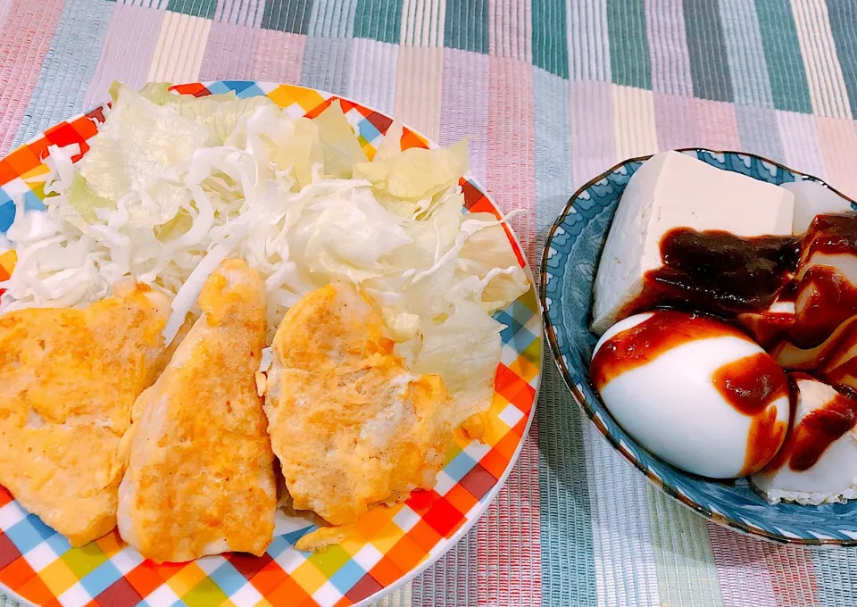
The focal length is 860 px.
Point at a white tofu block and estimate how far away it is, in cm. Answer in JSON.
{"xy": [672, 209], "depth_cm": 27.2}
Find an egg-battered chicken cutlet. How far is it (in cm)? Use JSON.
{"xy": [204, 434], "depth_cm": 22.6}
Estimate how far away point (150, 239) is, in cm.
26.4
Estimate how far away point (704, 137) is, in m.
0.376
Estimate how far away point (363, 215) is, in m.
0.267
